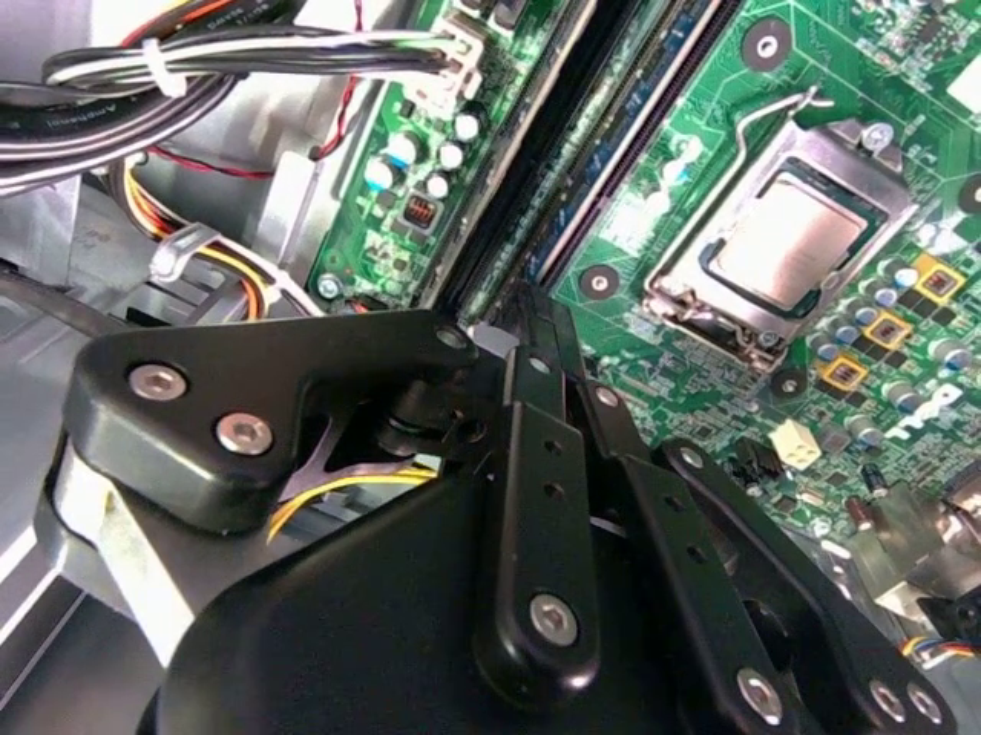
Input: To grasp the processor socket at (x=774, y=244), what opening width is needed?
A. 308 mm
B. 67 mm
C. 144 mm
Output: B
